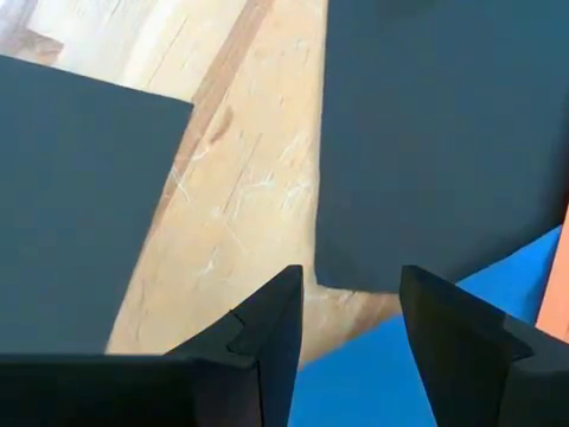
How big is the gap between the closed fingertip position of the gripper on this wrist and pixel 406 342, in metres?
0.057

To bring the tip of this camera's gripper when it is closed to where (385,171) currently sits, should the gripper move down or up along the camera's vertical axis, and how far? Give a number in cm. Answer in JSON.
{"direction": "up", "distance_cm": 3.8}

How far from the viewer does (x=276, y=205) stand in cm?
16.4

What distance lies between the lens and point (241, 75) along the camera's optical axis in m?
0.177

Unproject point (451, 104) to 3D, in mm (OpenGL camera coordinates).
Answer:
(72, 47, -161)

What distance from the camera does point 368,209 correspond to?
158 millimetres

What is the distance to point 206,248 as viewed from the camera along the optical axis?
165mm

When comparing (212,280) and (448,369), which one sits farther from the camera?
(212,280)

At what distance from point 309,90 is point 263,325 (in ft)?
0.413

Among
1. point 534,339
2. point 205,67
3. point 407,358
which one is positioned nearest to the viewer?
point 534,339

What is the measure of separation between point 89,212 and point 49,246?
2.3cm

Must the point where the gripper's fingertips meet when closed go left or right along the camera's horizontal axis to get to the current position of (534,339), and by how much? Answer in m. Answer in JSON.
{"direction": "right", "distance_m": 0.026}

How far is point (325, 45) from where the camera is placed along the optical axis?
17.3 cm

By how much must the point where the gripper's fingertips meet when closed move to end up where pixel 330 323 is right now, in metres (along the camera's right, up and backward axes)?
(0.002, -0.024, -0.044)

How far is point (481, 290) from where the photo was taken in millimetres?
143

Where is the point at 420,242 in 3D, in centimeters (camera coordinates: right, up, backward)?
(5.5, -1.2, -15.3)

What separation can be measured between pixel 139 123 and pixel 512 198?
165mm

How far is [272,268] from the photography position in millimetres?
160

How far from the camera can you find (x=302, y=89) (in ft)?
0.562

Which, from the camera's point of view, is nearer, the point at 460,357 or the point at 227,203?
the point at 460,357

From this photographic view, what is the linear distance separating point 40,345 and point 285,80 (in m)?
0.156

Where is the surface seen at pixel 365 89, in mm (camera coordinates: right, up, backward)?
(36, 54, -167)

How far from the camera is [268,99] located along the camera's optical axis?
17.3 centimetres

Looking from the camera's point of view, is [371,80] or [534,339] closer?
[534,339]

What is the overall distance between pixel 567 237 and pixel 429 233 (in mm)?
52

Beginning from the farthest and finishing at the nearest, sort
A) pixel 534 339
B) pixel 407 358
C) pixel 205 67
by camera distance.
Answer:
1. pixel 205 67
2. pixel 407 358
3. pixel 534 339

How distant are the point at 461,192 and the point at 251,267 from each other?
9.2 cm
